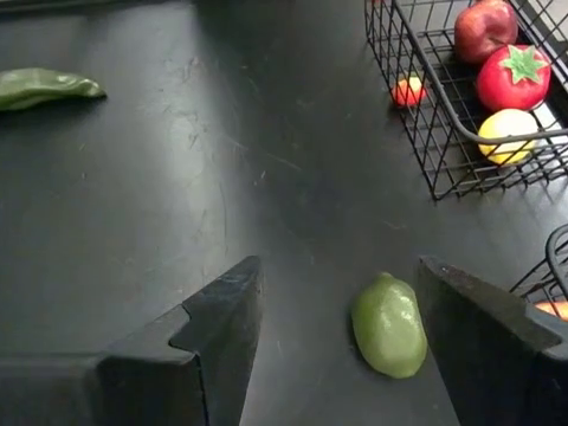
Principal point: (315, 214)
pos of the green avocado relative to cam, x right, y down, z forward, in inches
(2.2, 3.2, 10.8)
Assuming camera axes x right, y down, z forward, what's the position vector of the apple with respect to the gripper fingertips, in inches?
(7.0, -8.5, 11.9)
